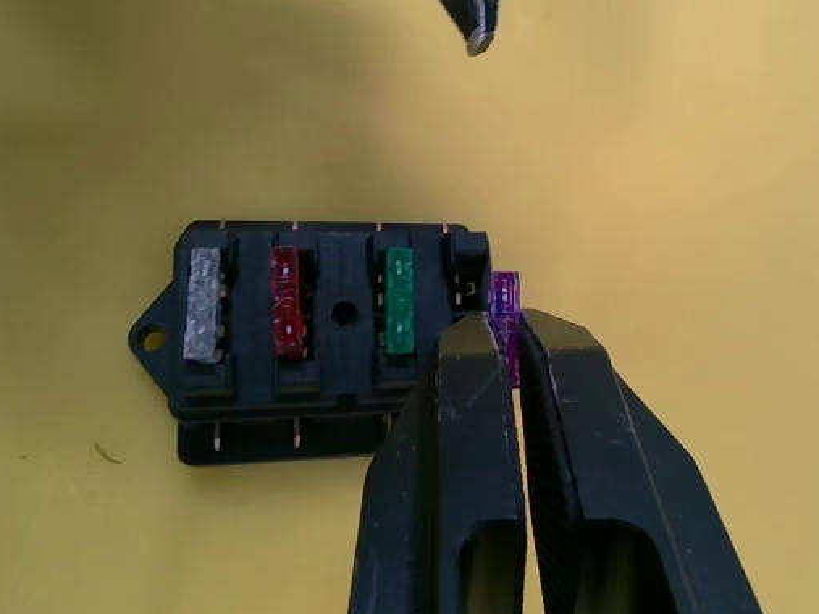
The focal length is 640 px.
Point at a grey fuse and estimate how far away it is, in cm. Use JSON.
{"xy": [202, 306], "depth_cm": 12.4}
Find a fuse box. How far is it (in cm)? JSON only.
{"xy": [330, 330], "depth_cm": 13.3}
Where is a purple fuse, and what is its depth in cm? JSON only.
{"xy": [506, 320], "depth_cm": 10.0}
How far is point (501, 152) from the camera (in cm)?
16.6
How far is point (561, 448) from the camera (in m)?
0.067
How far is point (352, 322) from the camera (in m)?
0.136
